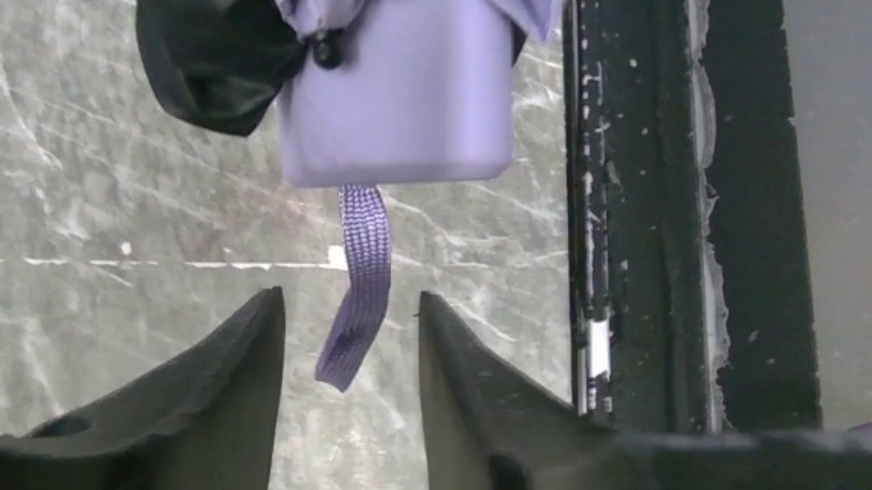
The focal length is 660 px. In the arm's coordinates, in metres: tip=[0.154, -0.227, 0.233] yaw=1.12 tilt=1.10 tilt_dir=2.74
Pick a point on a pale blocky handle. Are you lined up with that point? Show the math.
Pale blocky handle: pixel (397, 86)
Spot straight below the gripper: (404, 342)
Gap right in the picture ≈ 0.015 m
Gap up in the picture ≈ 0.019 m
Picture right, in the arm's axes = (cos(yaw), sin(yaw)) = (cos(1.12), sin(1.12)) = (0.436, 0.900)
Picture up, in the arm's axes = (-sin(yaw), cos(yaw)) = (-0.900, 0.436)
Move = gap right × picture right + gap up × picture up = 0.015 × (0.436, 0.900) + 0.019 × (-0.900, 0.436) = (-0.011, 0.022) m
Target = tip + move = (0.154, -0.227) + (-0.011, 0.022) = (0.143, -0.205) m
Length of the move = √((-0.011)² + 0.022²) = 0.025 m
Lined up (within 0.02 m)? 0.025 ≥ 0.02, so no
